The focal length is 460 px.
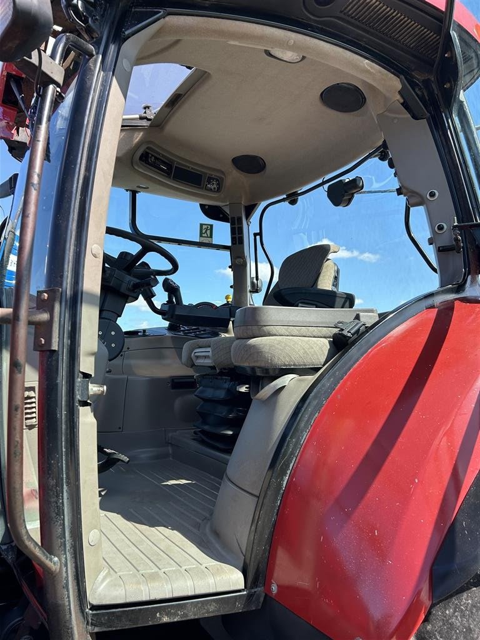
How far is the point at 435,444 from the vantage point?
0.99 m

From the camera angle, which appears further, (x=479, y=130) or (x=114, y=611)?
(x=479, y=130)

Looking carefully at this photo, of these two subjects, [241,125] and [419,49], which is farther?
[241,125]

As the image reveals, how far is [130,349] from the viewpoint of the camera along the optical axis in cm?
278

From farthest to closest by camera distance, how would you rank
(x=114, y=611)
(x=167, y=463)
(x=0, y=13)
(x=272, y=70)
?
(x=167, y=463) → (x=272, y=70) → (x=114, y=611) → (x=0, y=13)

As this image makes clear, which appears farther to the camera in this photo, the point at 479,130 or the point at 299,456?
the point at 479,130

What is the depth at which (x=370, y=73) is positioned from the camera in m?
1.47

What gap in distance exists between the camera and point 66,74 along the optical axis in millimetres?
1288

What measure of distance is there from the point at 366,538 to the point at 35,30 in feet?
3.77

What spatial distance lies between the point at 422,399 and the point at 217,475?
1204 millimetres

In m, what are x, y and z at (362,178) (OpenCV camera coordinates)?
(0.54, -0.63, 2.05)

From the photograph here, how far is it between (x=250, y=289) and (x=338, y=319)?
1778 mm

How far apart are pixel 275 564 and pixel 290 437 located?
29cm

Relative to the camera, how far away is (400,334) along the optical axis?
1212mm

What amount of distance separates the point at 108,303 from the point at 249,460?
5.00 ft

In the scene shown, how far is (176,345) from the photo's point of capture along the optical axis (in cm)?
280

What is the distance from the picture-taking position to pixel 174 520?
4.96 ft

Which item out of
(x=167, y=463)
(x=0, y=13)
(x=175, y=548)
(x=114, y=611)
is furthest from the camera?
(x=167, y=463)

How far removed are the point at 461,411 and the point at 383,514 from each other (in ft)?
0.92

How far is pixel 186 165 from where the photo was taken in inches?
114

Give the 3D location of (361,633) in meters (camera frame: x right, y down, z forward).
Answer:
(0.24, 0.62, 0.91)

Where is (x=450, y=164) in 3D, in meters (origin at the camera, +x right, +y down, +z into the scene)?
(0.65, -0.48, 1.43)

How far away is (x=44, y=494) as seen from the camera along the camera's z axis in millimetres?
994
